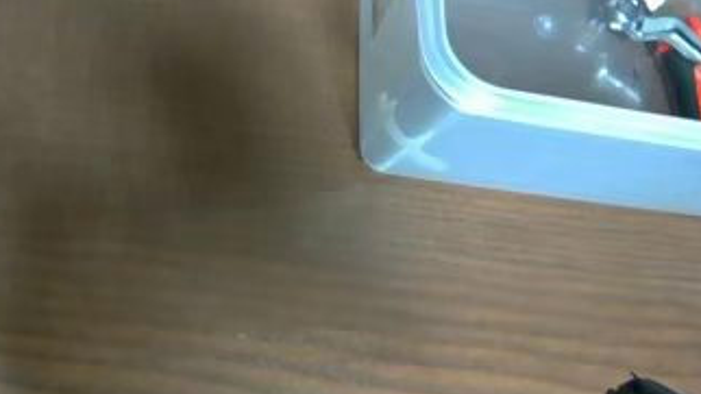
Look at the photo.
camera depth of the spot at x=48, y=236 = 9.5 inches.
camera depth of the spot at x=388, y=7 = 9.9 inches.
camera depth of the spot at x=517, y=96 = 7.6 inches.
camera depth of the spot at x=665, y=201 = 11.9 inches.
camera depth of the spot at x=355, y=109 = 11.4 inches.
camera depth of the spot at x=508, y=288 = 11.3 inches.
